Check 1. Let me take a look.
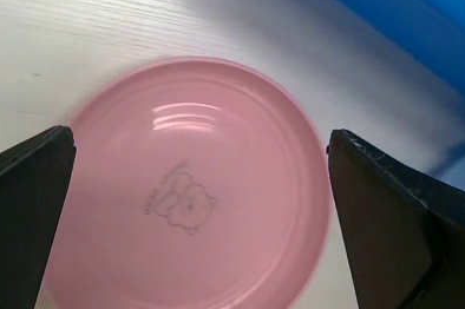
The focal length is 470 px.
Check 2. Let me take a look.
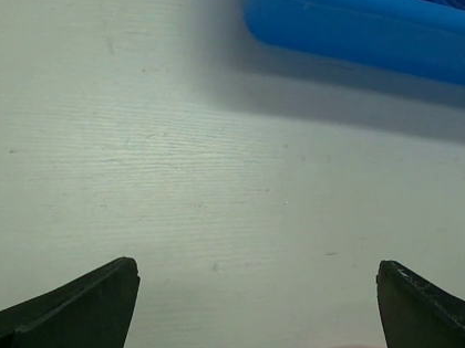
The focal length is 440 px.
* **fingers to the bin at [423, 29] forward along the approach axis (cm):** 22.6
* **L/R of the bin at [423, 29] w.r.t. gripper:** right
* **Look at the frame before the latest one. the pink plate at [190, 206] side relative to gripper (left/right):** left
